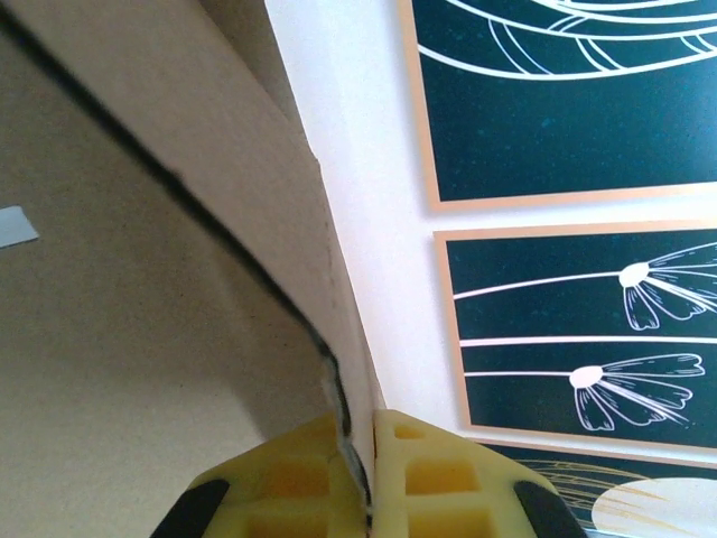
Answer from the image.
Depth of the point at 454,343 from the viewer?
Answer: About 20.1 inches
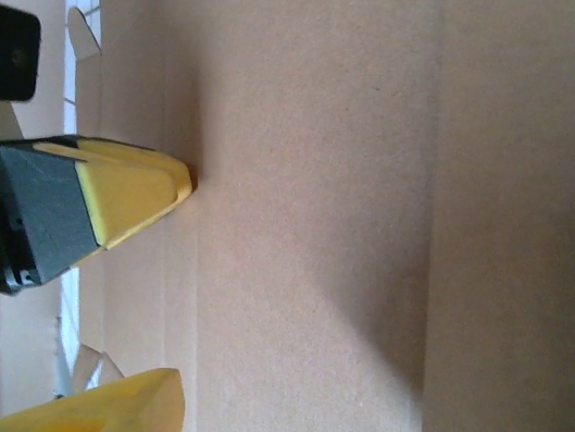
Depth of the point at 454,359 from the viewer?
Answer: About 3.8 inches
